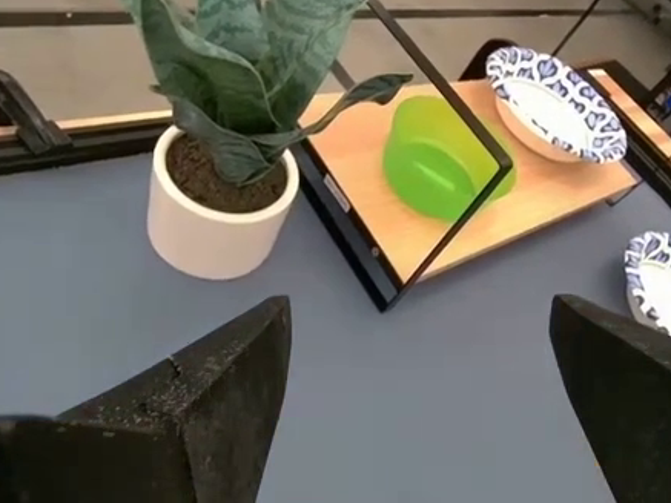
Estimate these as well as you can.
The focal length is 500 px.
the black clamp at 13,111 position wrt fingertips	26.8 cm left, 1.8 cm up and 25.8 cm forward
lateral correction for the green bowl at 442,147	3.7 cm right
fingertip approach offset of the green bowl	26.9 cm
